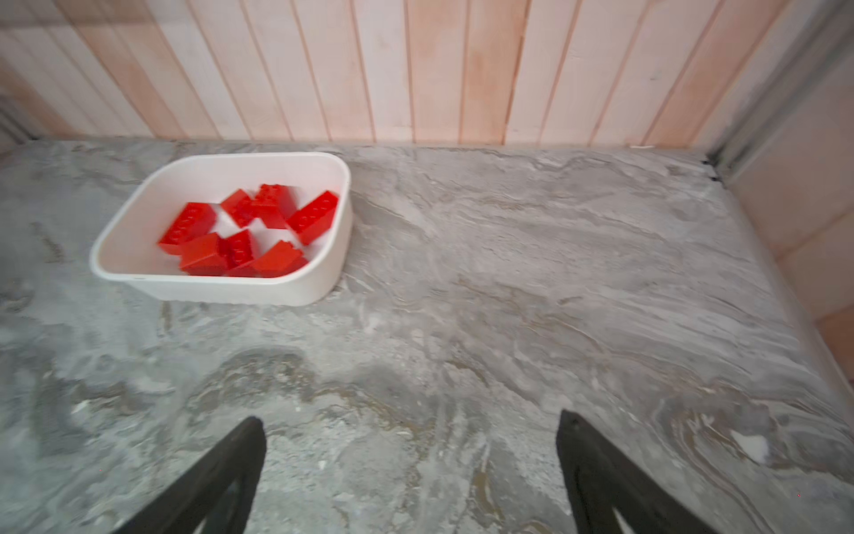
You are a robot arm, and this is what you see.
fingertips—the brick at x=194, y=221 distance?
1) 14.9 inches 2) 96.1 inches 3) 27.8 inches 4) 51.7 inches
-> 1
